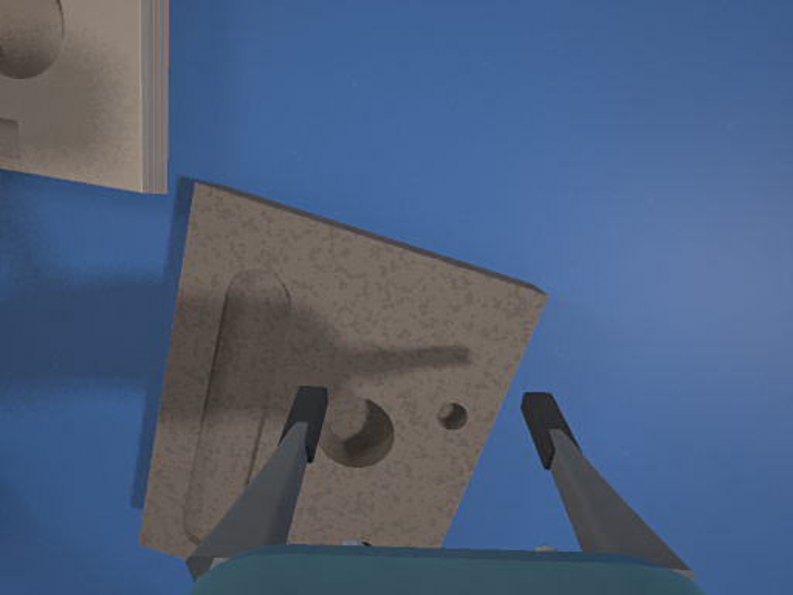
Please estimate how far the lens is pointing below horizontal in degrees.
Roughly 75°
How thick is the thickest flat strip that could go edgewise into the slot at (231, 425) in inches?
Roughly 1 in
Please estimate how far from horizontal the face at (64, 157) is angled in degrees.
Roughly 0°
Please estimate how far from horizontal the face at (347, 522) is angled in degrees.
Roughly 0°
